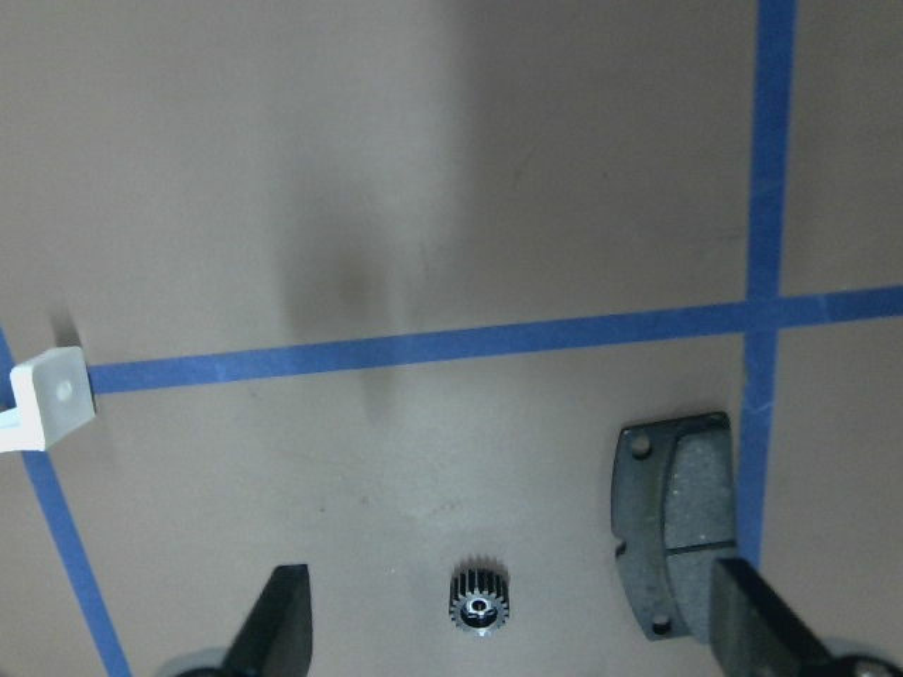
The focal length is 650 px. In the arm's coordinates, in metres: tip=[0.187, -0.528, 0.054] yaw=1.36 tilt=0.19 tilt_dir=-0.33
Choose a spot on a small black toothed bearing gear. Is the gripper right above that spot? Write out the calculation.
Small black toothed bearing gear: pixel (477, 600)
Spot straight below the gripper: (496, 456)
Offset right in the image ≈ -0.007 m
Offset up in the image ≈ -0.055 m
Image right, in the arm's axes = (cos(yaw), sin(yaw)) = (cos(1.36), sin(1.36)) = (0.209, 0.978)
Image up, in the arm's axes = (-sin(yaw), cos(yaw)) = (-0.978, 0.209)
Move = offset right × image right + offset up × image up = -0.007 × (0.209, 0.978) + (-0.055) × (-0.978, 0.209) = (0.052, -0.018) m
Goal = tip + move = (0.187, -0.528) + (0.052, -0.018) = (0.239, -0.546) m
Length of the move = √(0.052² + (-0.018)²) = 0.055 m
Lined up (within 0.02 m)? 0.055 ≥ 0.02, so no
